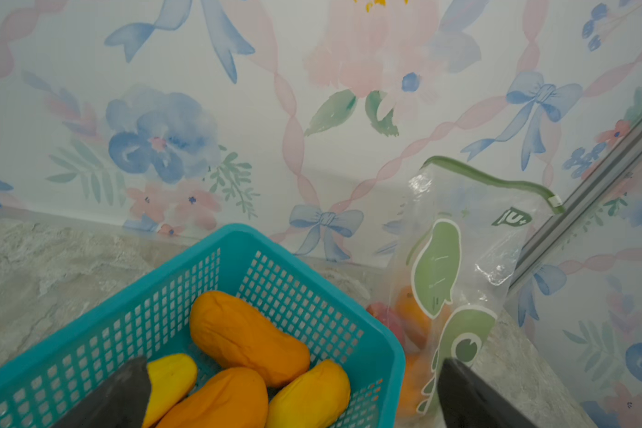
Suppose each object is pasted where the other one was. Is the green zipper strip at [448, 164] now to the left or right of the big mango at [235, 335]?
left
Which way would a fan aimed from the green zipper strip at [448, 164] at the big mango at [235, 335] push the air, left or right as seen by the camera?
left
If the picture were mirrored top-to-bottom, would the green zipper strip at [448, 164] then sit nearer the bottom edge than the big mango at [235, 335]?
yes
